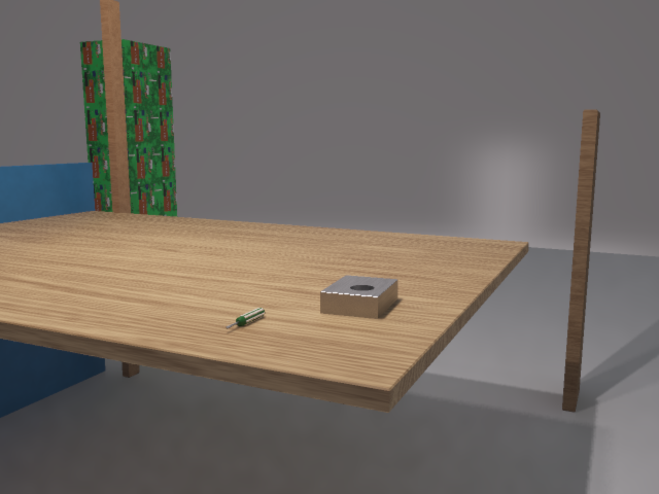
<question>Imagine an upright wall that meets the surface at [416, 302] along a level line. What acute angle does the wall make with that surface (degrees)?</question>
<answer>Around 90 degrees.</answer>
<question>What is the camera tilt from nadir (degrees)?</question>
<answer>Around 80 degrees.</answer>
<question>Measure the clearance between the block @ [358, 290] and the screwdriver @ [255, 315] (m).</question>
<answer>Around 0.091 m.</answer>
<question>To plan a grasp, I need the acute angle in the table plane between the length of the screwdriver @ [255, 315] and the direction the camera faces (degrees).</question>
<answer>Around 26 degrees.</answer>
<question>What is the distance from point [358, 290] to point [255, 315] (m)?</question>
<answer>Around 0.174 m.</answer>
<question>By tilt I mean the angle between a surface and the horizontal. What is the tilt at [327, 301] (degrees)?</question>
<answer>Around 90 degrees.</answer>
